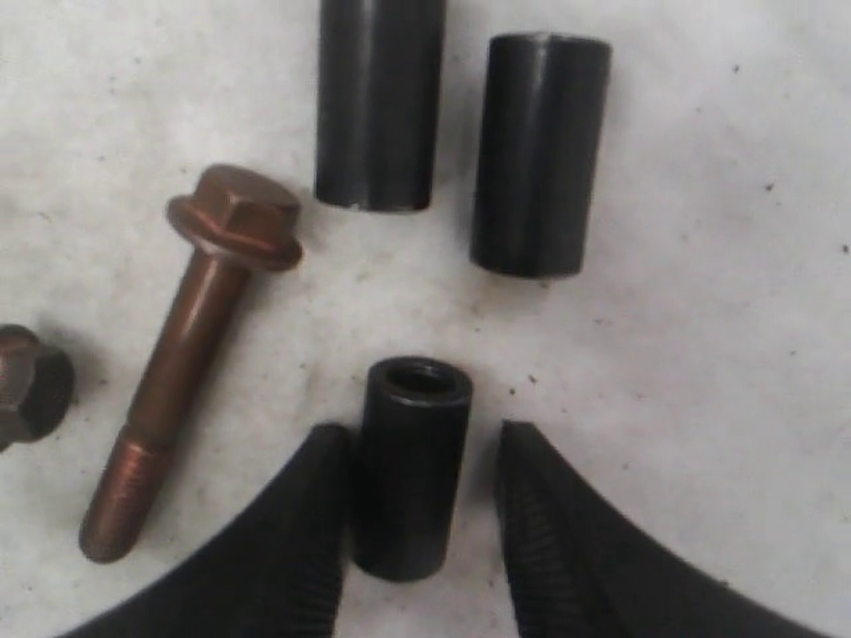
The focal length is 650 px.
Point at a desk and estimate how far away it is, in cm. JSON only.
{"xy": [704, 399], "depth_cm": 12.3}
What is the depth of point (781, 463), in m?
0.13
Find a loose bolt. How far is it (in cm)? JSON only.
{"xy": [200, 359], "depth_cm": 10.3}
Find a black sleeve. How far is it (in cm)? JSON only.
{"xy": [412, 485], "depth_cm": 10.4}
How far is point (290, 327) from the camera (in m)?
0.11
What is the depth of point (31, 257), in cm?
10.6
